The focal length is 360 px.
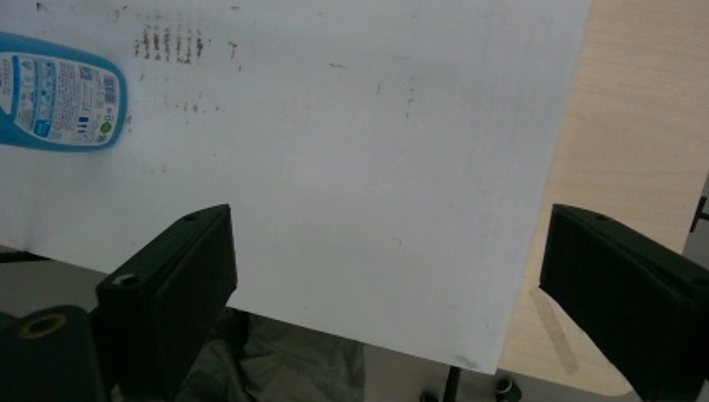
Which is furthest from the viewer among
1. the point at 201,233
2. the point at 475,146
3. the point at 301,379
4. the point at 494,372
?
the point at 301,379

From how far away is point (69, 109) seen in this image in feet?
0.965

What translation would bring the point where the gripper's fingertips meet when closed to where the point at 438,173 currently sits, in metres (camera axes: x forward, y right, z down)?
(0.187, 0.061, -0.029)

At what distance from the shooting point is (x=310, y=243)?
1.083 ft

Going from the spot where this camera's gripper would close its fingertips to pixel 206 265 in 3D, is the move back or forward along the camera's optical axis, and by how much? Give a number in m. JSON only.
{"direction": "back", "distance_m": 0.031}

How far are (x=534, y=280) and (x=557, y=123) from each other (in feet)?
0.442

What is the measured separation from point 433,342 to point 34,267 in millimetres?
1441

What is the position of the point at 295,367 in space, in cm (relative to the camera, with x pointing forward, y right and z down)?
(46.4, -7.5, 21.4)

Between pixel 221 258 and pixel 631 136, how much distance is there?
0.323 metres

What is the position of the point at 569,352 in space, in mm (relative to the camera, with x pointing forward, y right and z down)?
(317, 189, 134)

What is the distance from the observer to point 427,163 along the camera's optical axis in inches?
11.82

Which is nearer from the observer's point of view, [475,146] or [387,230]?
[475,146]

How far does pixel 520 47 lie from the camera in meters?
0.275

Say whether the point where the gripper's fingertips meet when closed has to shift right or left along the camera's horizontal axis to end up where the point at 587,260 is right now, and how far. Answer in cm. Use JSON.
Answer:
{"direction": "right", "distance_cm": 4.4}

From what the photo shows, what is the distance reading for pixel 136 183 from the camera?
0.359 meters

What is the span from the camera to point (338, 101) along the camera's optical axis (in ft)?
1.010

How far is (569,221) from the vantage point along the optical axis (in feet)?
0.289

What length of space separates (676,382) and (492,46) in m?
0.267

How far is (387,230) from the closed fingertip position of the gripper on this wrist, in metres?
0.204

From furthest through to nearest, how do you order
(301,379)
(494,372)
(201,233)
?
(301,379), (494,372), (201,233)

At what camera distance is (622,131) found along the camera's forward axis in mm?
284

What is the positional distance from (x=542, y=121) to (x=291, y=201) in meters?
0.216

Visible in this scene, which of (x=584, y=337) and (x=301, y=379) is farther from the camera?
(x=301, y=379)

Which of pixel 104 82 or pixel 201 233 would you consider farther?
pixel 104 82

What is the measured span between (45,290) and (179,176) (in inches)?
49.59

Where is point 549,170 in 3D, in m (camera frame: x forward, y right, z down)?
(0.283, 0.153, -0.024)

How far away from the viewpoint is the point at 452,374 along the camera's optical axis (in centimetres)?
98.9
